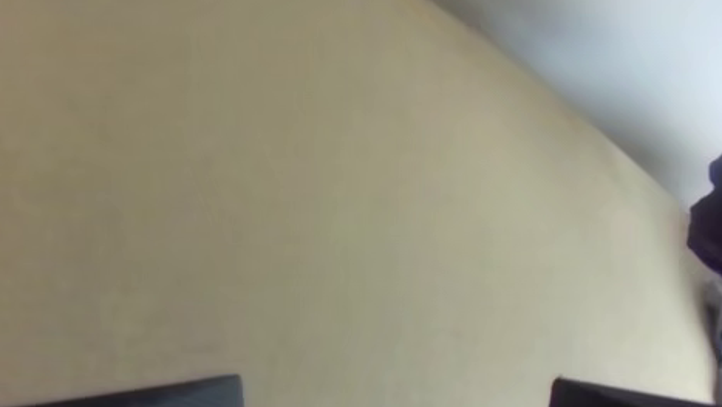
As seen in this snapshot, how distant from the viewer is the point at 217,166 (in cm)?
31.2

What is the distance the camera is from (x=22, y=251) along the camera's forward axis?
230mm

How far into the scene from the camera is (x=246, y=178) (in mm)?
321

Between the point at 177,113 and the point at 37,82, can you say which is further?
the point at 177,113

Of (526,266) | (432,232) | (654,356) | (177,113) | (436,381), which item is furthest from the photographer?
(654,356)

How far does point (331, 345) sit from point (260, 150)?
129 millimetres

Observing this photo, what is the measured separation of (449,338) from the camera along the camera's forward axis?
0.369 meters

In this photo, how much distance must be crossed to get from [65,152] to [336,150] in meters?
0.181

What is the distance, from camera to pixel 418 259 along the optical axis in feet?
1.238

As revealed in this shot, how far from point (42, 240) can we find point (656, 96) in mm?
781

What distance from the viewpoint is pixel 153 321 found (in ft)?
0.849

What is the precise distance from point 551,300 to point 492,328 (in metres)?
0.089

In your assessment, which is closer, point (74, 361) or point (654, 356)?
point (74, 361)

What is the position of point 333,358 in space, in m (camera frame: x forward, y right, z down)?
(0.312, -0.017, 0.093)

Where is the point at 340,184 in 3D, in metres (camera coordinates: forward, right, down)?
(0.360, -0.014, -0.013)

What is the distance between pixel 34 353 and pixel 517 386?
1.123 ft

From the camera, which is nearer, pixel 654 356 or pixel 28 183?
pixel 28 183

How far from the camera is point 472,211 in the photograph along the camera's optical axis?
16.87 inches

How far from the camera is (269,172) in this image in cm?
33.2

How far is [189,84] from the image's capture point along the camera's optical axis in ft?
1.046

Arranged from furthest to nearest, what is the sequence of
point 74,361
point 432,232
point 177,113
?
point 432,232
point 177,113
point 74,361

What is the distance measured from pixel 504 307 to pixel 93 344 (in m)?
0.308

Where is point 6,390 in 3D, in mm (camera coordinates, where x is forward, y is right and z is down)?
(202, -171, 83)
